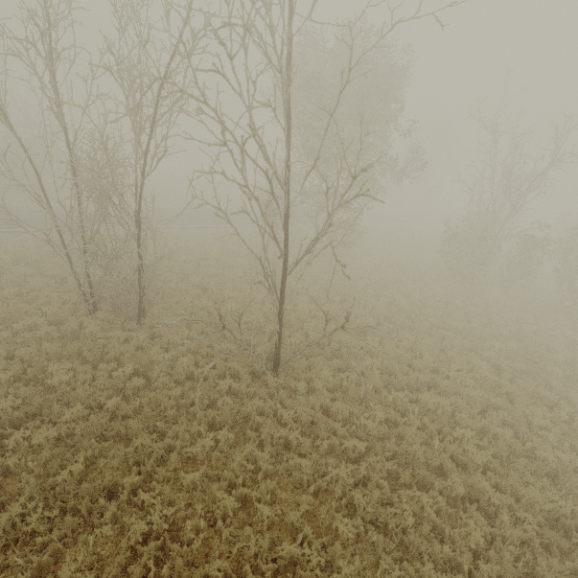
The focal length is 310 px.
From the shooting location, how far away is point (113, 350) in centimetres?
997

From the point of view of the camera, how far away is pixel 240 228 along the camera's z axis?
2650 centimetres

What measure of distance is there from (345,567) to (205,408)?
4.92m

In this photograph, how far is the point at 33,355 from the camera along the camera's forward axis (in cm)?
911

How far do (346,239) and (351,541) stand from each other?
1643 cm

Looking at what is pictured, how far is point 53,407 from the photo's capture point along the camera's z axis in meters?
7.56

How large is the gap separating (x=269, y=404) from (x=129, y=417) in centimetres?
375

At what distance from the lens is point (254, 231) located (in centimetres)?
2427

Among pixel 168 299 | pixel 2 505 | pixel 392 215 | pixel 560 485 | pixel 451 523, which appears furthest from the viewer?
pixel 392 215

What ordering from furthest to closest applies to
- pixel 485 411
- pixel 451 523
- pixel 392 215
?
pixel 392 215 > pixel 485 411 > pixel 451 523

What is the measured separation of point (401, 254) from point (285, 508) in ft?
71.7

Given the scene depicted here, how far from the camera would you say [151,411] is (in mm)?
7850

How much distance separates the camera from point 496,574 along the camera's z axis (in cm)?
599

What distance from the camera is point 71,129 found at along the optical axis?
29138 mm

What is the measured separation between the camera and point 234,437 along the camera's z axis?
7.87 meters

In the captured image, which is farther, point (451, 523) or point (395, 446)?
point (395, 446)

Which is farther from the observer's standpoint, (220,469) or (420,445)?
(420,445)

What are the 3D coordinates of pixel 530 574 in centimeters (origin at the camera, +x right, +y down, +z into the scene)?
(473, 558, 620)

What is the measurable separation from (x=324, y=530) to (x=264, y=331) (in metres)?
7.35

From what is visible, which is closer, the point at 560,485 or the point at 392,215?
the point at 560,485

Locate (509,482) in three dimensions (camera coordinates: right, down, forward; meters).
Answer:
(5.32, 4.66, 7.59)

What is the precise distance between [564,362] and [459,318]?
4.16m
